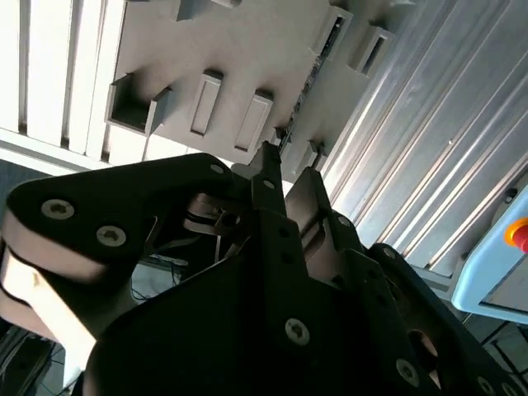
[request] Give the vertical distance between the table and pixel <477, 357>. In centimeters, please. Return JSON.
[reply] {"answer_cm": 24.6}
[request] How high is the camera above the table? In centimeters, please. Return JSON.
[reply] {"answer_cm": 29.7}
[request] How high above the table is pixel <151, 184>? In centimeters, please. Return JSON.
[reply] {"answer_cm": 21.6}
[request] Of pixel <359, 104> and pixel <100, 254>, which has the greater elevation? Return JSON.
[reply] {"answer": "pixel <100, 254>"}
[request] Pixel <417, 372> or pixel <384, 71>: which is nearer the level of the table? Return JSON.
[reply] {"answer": "pixel <384, 71>"}
